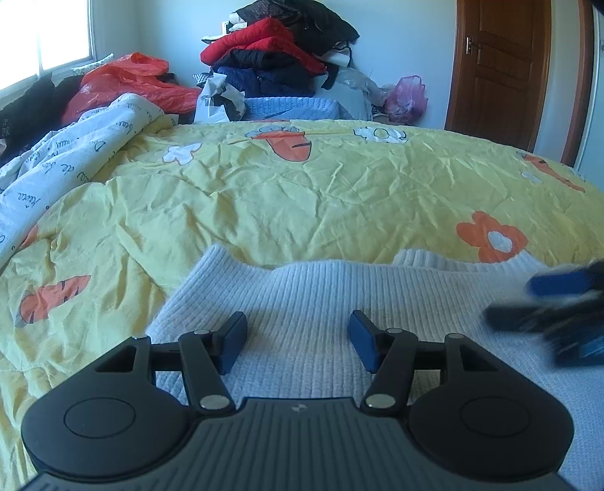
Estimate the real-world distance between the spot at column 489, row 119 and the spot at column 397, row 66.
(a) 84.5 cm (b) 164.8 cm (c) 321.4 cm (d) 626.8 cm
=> a
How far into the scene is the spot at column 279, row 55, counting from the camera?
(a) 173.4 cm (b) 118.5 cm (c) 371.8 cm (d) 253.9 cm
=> b
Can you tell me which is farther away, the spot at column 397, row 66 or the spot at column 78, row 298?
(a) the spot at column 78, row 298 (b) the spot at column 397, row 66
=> b
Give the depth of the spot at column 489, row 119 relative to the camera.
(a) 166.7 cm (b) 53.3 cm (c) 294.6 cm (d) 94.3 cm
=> a
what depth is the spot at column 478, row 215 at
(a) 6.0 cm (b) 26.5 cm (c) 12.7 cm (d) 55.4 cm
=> b
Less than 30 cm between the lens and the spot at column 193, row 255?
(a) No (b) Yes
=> b
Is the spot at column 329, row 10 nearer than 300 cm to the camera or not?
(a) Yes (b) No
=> a
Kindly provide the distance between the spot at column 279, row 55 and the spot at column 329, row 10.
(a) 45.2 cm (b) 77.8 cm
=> b
